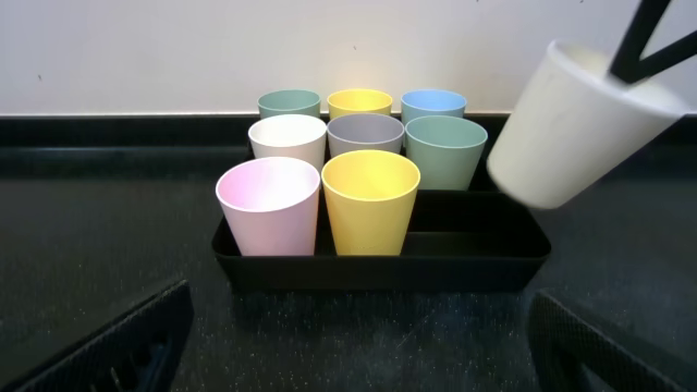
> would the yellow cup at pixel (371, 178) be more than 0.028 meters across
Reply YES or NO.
YES
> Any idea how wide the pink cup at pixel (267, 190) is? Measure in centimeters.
6.6 centimeters
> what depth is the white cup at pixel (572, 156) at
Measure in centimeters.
20.4 centimeters
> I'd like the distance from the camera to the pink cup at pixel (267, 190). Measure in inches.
11.3 inches
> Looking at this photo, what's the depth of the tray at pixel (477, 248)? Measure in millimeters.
322 millimeters
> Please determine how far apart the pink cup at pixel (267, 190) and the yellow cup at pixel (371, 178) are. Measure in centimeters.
8.6 centimeters
